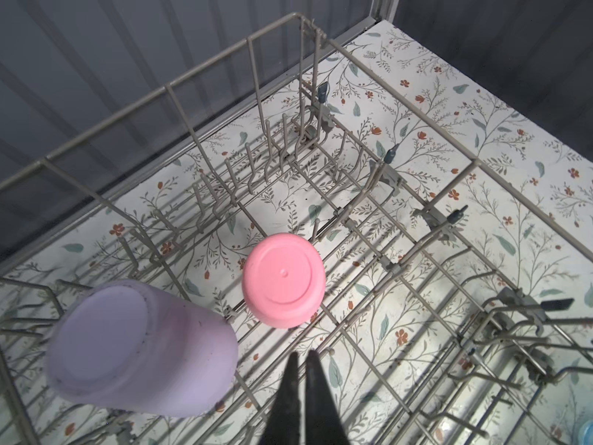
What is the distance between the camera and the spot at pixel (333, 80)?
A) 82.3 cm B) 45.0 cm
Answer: B
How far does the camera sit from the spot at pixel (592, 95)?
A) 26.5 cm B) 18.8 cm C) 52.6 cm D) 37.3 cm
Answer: D
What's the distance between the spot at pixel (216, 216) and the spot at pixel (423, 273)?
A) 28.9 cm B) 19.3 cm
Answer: A
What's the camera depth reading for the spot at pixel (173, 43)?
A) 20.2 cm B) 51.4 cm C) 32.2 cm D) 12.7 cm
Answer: C
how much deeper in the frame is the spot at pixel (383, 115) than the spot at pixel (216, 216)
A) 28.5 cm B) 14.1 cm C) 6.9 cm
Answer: C
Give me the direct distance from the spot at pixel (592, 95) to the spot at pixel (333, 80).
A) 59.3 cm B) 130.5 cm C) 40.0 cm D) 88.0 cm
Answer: C
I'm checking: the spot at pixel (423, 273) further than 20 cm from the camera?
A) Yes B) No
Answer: A
